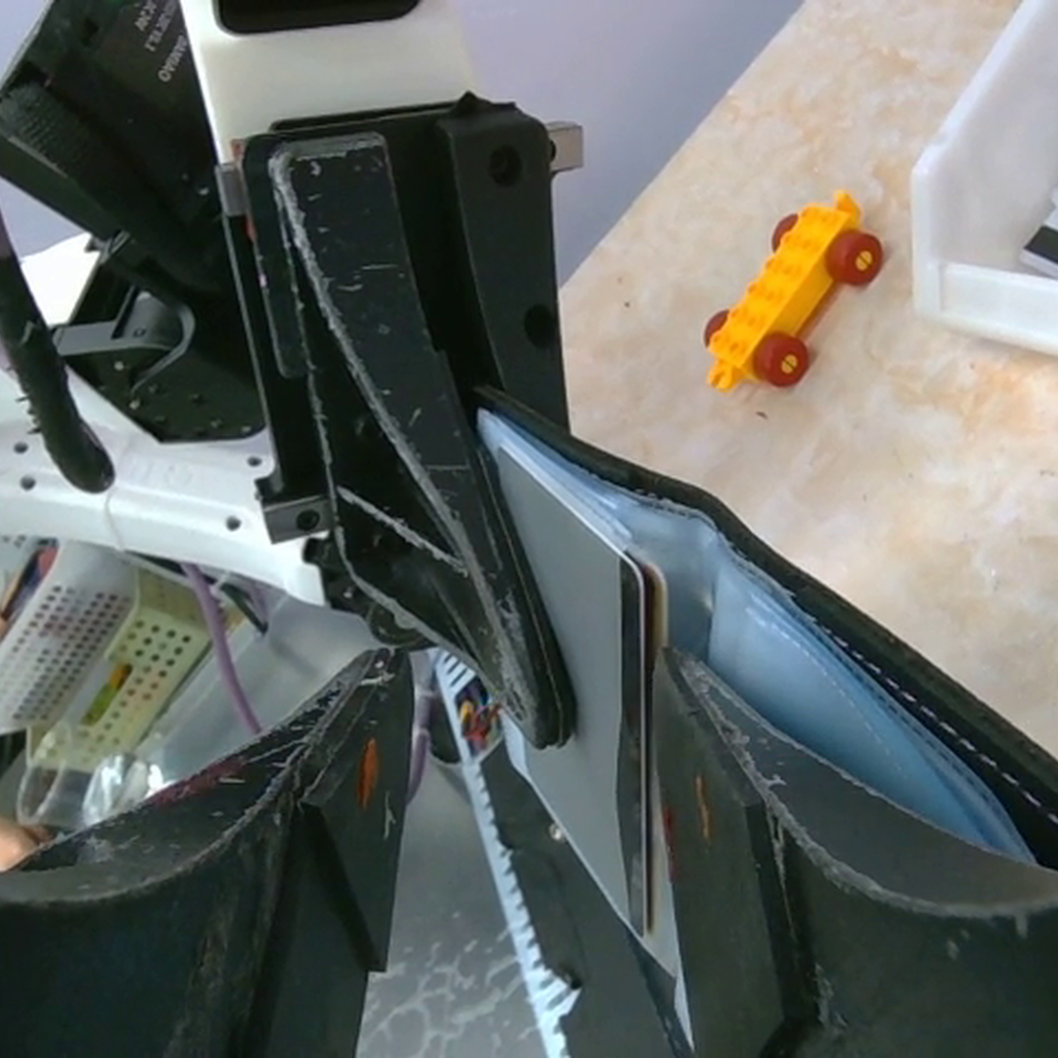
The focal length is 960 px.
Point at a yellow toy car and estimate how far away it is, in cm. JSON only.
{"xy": [785, 287], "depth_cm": 49.7}
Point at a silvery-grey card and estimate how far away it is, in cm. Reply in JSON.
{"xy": [587, 640], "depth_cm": 16.6}
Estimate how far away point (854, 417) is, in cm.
46.7
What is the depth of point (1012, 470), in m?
0.395
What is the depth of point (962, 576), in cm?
39.3
